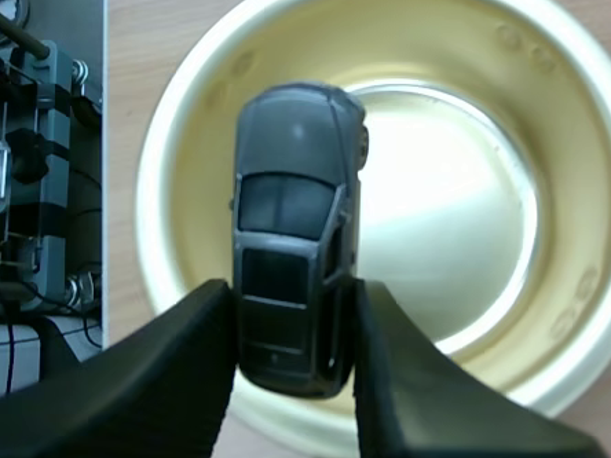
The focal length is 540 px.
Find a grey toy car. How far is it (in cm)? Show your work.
Position in the image: (293, 205)
Opposite edges: (287, 394), (305, 82)
Span in pixels = √((305 − 287)² + (394 − 82)²) = 313 px
Physical span ≈ 6.4 cm
Depth = focal length × physical span ÷ span in pixels = 540 × 6.4 ÷ 313 = 11.0 cm
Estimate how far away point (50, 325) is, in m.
0.812
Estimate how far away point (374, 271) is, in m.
0.224
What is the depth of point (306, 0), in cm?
19.2
